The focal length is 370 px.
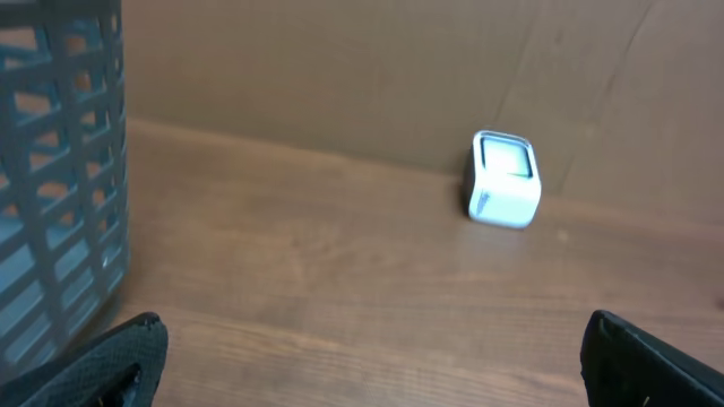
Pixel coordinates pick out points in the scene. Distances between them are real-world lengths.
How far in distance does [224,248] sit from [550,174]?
0.522 m

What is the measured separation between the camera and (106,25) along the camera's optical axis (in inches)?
7.47

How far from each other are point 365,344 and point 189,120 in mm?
526

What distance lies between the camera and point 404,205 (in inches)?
20.01

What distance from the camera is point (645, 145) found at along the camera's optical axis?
57.3 cm

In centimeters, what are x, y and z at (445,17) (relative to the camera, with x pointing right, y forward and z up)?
(11.5, 51.7, 26.5)

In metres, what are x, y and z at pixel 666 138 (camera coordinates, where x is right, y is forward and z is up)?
(0.471, 0.565, 0.103)

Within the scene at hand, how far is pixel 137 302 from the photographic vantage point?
30.0 centimetres

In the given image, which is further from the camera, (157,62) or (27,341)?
(157,62)

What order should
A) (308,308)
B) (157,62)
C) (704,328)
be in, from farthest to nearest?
(157,62)
(704,328)
(308,308)

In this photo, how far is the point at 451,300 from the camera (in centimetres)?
36.4

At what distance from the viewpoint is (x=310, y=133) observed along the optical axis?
626mm

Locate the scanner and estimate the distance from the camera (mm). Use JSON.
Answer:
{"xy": [505, 179], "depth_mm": 487}

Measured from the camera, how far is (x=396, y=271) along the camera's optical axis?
0.386 m

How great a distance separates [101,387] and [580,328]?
0.399 meters

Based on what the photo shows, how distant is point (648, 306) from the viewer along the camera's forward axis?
40.4 centimetres

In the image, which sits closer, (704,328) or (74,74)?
(74,74)

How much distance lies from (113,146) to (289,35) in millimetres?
401
